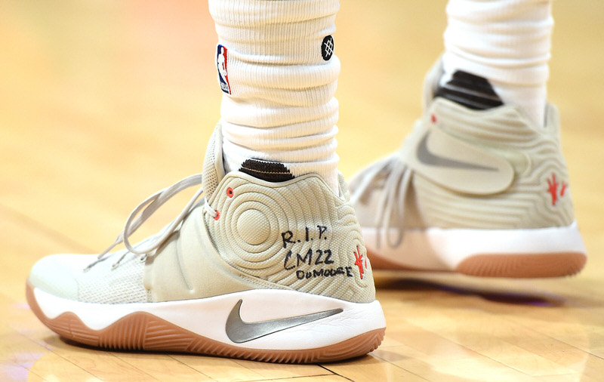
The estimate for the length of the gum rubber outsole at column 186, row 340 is 12.0 inches.
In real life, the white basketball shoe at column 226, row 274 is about 11.8 inches long.
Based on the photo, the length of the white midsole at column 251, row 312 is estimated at 11.8 inches.
